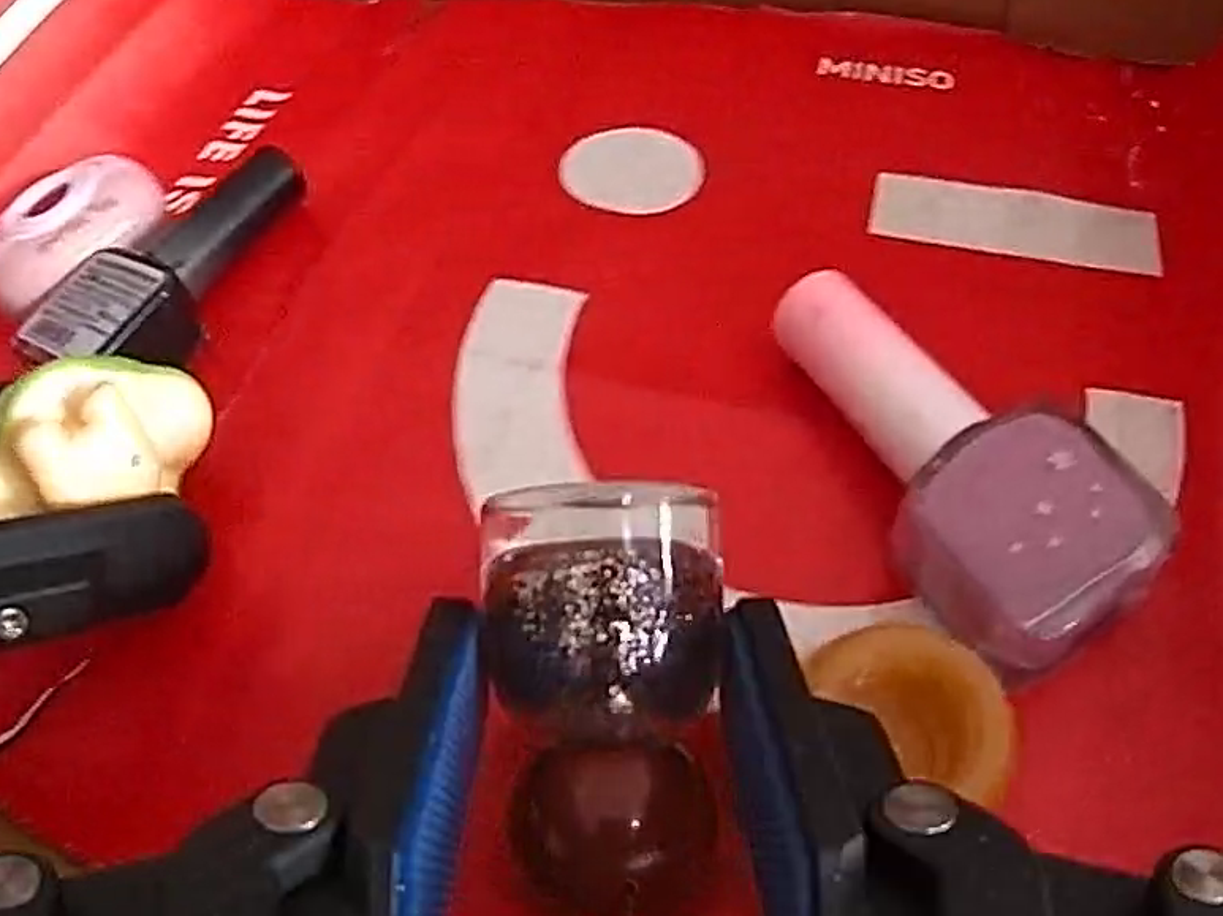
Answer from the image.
The estimated depth of the lilac nail polish bottle at pixel (1032, 529) from the camera is 127 millimeters.
The span of the glitter-filled hourglass jar at pixel (600, 579) from edge to edge is 28 millimeters.
Going straight from the lilac nail polish bottle at pixel (1032, 529) to the glitter-filled hourglass jar at pixel (600, 579) covers 64 millimeters.
